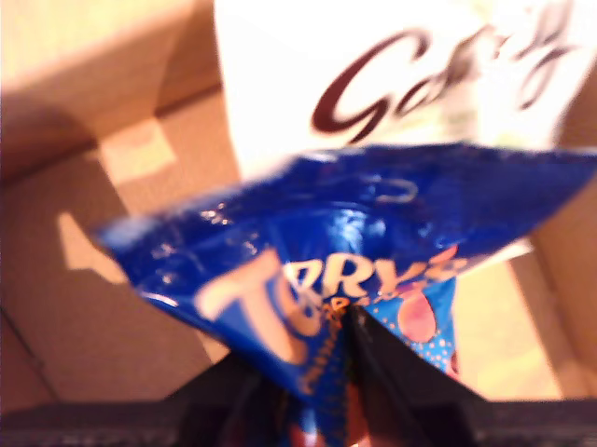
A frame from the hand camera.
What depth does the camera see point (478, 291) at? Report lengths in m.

0.181 m

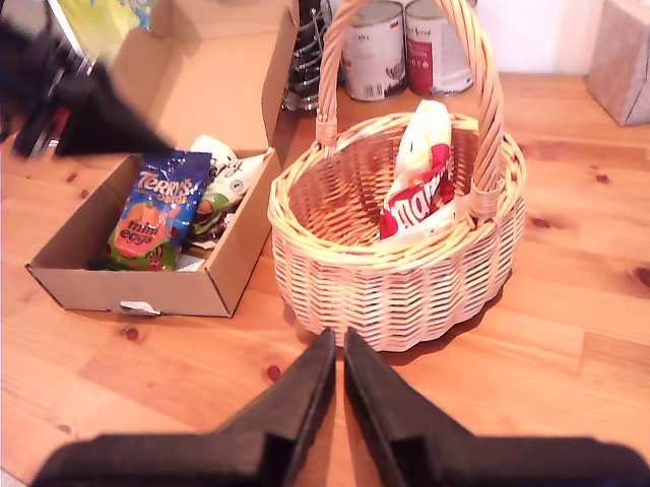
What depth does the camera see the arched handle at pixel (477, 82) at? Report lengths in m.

0.261 m

